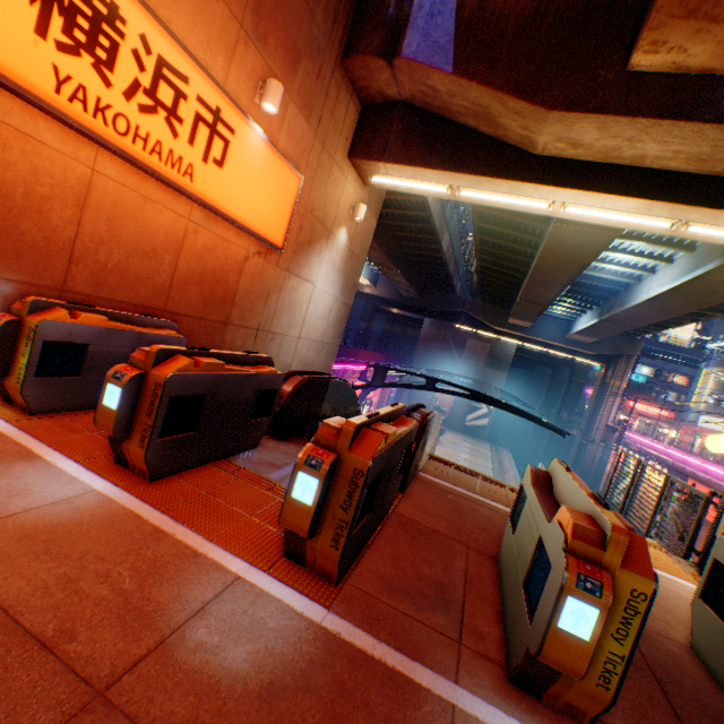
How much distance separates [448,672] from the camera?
2.27 m

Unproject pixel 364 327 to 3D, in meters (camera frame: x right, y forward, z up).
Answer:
(0.44, 56.75, 5.41)

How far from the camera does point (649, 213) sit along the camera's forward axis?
777cm

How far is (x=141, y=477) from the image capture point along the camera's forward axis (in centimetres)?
334

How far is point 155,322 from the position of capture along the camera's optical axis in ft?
16.9

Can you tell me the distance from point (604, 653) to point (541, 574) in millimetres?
474

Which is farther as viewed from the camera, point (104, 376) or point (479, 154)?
point (479, 154)

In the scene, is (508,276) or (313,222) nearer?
(313,222)

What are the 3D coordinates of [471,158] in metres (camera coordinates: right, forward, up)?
(2.55, 8.47, 4.75)

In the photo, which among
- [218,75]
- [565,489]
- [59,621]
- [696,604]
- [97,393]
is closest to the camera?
[59,621]

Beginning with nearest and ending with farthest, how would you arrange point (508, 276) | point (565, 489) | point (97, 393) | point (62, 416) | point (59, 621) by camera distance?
point (59, 621) → point (565, 489) → point (62, 416) → point (97, 393) → point (508, 276)

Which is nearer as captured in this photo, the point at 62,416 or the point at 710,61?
the point at 62,416

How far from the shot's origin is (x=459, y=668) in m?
2.33

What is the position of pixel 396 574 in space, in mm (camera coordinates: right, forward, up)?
(295, 3092, -1812)

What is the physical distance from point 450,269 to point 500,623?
29673mm

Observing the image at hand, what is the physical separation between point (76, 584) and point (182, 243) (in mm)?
4955

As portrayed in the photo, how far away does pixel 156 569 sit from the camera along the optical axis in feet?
7.76

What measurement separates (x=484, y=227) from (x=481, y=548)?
18796mm

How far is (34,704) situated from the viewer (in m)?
1.50

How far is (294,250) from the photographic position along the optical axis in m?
8.59

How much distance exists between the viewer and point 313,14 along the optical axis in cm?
682

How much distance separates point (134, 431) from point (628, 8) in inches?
393

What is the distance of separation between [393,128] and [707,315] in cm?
2455
